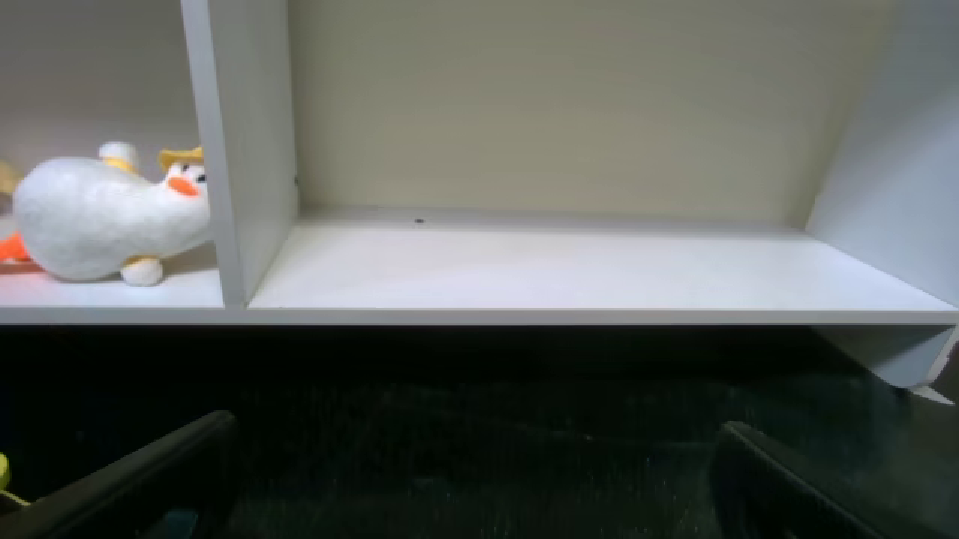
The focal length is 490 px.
would 30 cm of forward travel leave the gripper short of the white plush duck
Answer:
nope
does the gripper need to shift right to line up with the white plush duck
Answer:
nope
